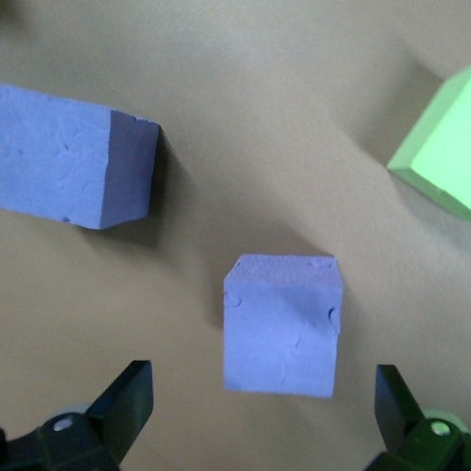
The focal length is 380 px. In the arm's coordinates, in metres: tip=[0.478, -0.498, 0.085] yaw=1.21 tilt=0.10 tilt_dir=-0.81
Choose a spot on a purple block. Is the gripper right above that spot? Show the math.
Purple block: at (282, 298)
Going straight down, the gripper lands at: (270, 351)
Offset right in the picture ≈ 0.007 m
Offset up in the picture ≈ 0.027 m
Picture right, in the arm's axes = (cos(yaw), sin(yaw)) = (cos(1.21), sin(1.21)) = (0.353, 0.936)
Picture up, in the arm's axes = (-sin(yaw), cos(yaw)) = (-0.936, 0.353)
Move = offset right × picture right + offset up × picture up = 0.007 × (0.353, 0.936) + 0.027 × (-0.936, 0.353) = (-0.023, 0.016) m
Goal = tip + move = (0.478, -0.498) + (-0.023, 0.016) = (0.455, -0.482) m
Length of the move = √((-0.023)² + 0.016²) = 0.028 m
Lined up (within 0.02 m)? 0.028 ≥ 0.02, so no
